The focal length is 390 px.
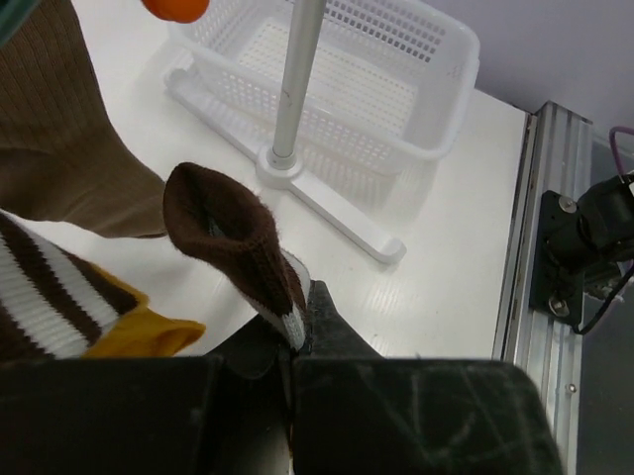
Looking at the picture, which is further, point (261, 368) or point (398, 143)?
point (398, 143)

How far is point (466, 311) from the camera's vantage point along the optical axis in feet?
1.566

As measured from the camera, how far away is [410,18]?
1.845 ft

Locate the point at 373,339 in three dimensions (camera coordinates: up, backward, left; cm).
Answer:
(-10.9, -43.5, -6.1)

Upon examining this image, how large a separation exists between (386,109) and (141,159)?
0.355 m

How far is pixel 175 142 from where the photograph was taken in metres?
0.482

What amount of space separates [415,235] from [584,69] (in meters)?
0.406

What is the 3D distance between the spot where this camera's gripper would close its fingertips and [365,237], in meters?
0.320

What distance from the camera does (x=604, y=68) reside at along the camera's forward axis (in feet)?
1.952

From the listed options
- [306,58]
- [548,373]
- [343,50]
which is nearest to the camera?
[306,58]

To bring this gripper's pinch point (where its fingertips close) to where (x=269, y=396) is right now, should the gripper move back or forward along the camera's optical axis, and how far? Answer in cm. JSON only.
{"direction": "back", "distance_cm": 9.9}

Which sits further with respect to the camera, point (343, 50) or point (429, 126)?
point (343, 50)

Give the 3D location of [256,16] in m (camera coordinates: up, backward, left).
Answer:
(0.350, -0.592, 0.098)

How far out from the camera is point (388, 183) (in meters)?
0.532

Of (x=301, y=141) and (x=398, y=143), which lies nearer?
(x=398, y=143)

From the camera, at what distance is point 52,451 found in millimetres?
29

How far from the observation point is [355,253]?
1.557ft

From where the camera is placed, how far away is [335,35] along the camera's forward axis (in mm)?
620

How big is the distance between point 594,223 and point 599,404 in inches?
8.71

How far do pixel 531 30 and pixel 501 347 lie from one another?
479 mm

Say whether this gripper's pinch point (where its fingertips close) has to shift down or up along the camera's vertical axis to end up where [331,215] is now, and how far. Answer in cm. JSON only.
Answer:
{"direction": "up", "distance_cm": 5.0}

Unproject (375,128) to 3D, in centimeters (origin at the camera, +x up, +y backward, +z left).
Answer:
(13.0, -43.6, -6.3)

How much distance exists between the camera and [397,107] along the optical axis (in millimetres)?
594

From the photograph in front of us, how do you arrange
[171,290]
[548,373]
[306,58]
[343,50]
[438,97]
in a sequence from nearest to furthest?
[306,58] → [171,290] → [548,373] → [438,97] → [343,50]

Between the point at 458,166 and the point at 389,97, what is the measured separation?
0.494ft

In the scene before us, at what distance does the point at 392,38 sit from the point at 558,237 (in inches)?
14.99

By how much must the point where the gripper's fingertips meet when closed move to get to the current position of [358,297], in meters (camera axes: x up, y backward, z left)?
(-0.047, -0.303, -0.050)
